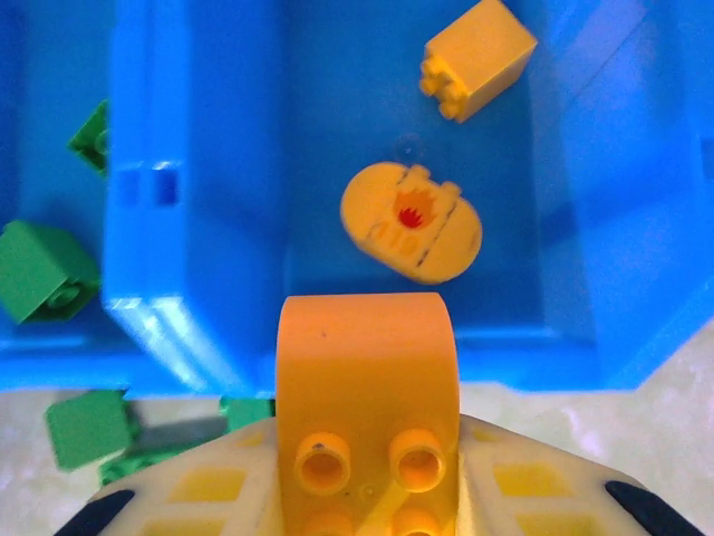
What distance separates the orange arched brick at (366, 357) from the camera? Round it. 7 centimeters
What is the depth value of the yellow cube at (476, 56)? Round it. 19 centimeters
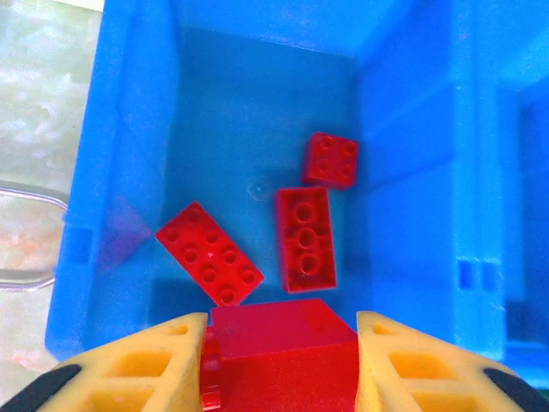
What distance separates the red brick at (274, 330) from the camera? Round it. 8 centimeters
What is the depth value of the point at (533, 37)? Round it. 22 centimeters
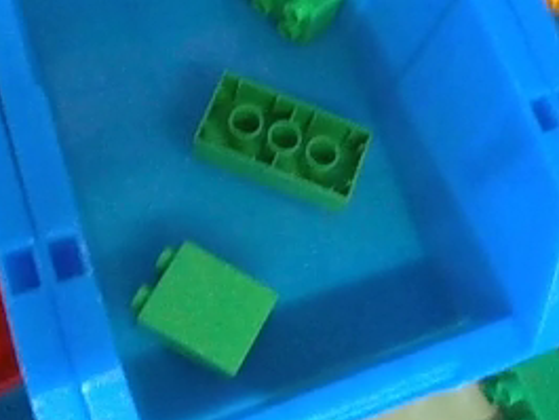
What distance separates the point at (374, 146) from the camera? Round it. 35 centimeters
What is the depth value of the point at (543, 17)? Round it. 25 centimeters
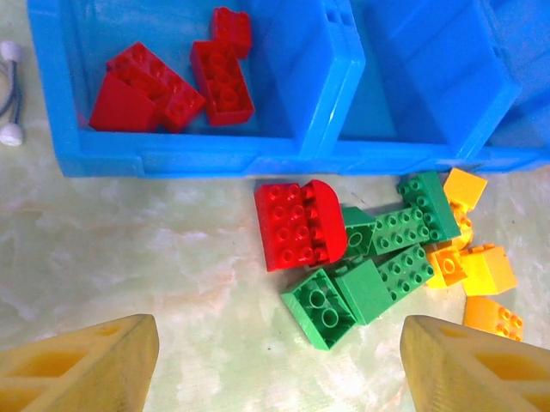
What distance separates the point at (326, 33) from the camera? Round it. 19 centimeters
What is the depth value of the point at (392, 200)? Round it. 32 centimeters
